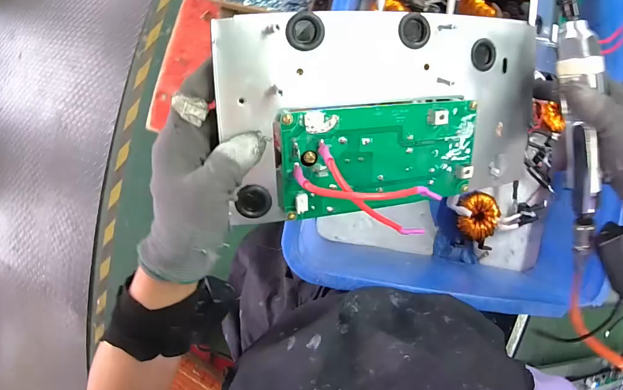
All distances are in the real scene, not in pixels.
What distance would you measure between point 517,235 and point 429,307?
1.065ft

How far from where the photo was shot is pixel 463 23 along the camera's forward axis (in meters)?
0.25

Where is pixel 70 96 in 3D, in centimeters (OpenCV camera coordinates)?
(-109.1, -41.0, 139.3)

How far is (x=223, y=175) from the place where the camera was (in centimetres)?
22.4

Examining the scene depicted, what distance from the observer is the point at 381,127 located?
0.840 ft

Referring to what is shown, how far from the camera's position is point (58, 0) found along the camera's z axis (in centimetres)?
136.4

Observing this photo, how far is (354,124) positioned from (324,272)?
18.9cm

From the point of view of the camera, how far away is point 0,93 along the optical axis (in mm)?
1441

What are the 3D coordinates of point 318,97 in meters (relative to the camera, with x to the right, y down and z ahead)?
(0.005, -0.065, 0.244)

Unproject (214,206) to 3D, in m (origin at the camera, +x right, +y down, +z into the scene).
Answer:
(-0.061, 0.008, 0.230)

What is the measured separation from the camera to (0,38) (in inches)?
54.92

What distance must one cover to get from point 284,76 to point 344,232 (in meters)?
0.36

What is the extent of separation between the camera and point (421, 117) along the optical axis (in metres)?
0.26

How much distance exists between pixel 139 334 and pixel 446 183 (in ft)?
0.89

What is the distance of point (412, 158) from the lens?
0.891 ft

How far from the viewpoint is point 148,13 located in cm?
134.0
